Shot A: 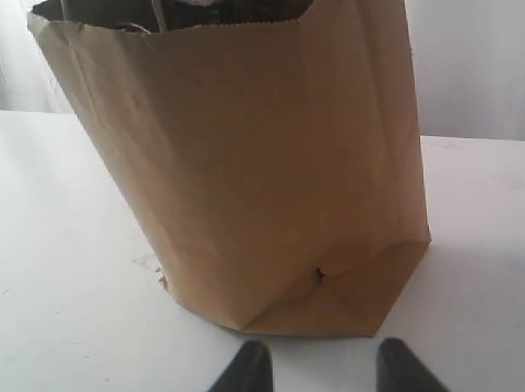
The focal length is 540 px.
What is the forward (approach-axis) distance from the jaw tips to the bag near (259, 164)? Roughly 19.7 centimetres.
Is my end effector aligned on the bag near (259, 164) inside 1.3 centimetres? No.
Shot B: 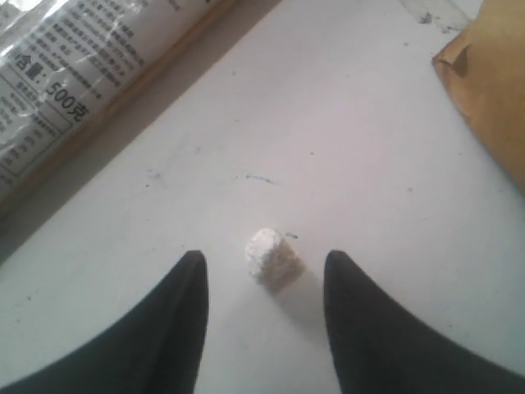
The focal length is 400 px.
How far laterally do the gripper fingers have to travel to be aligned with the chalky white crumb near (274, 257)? Something like 0.3 centimetres to the right.
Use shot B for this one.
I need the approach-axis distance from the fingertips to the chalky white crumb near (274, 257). 2.2 centimetres or so.
